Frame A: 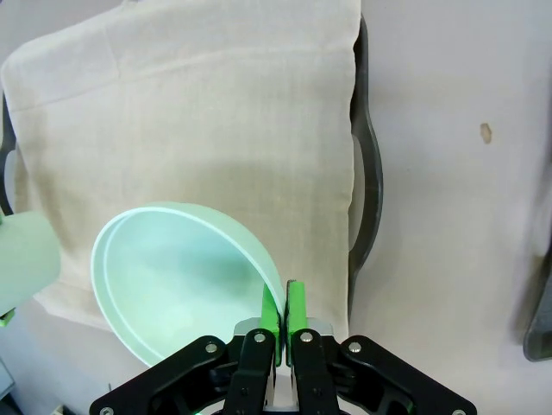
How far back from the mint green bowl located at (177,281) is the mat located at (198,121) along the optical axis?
Along the optical axis, the mat located at (198,121) is offset behind the mint green bowl located at (177,281) by 5.7 cm.
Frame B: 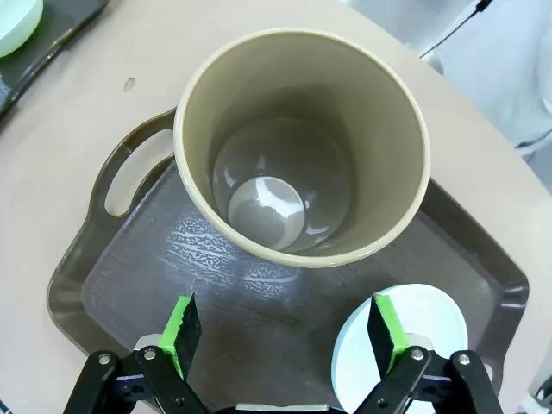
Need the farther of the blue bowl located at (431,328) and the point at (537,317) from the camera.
Comparing the blue bowl located at (431,328) with the point at (537,317), the object at greater depth is the point at (537,317).
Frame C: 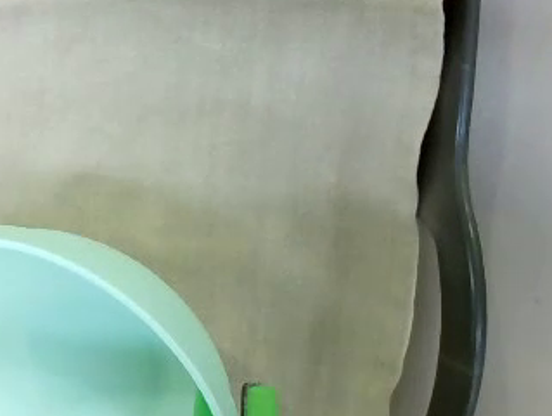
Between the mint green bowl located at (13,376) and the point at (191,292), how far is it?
The straight-line distance between the point at (191,292) and the mint green bowl located at (13,376) is 6.0 cm.
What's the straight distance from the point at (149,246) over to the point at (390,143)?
distance from the point at (149,246) to the point at (390,143) is roughly 7.9 cm
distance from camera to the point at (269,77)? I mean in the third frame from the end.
Relative to the camera, the point at (269,77) sits at a depth of 21.1 cm.
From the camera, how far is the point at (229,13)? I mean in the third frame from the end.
Measured from the camera, the point at (229,13) is 19.4 cm away.
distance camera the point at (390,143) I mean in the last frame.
The camera sees the point at (390,143) at a depth of 16.8 cm.
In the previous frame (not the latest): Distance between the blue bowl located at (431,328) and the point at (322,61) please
The direct distance between the blue bowl located at (431,328) and the point at (322,61) works out to 19.4 cm.
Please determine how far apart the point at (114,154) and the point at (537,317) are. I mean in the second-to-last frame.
The point at (114,154) and the point at (537,317) are 48.3 cm apart.
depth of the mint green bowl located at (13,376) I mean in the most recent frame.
The mint green bowl located at (13,376) sits 16.5 cm from the camera.
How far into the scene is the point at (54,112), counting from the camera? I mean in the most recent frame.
The estimated depth of the point at (54,112) from the camera is 18.8 cm.
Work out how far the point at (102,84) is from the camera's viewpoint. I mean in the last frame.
The picture puts the point at (102,84) at a depth of 18.4 cm.
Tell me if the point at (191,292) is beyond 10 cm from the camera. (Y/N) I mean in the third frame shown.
Y
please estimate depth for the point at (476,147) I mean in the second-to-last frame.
As far as I can tell, the point at (476,147) is 29.7 cm from the camera.
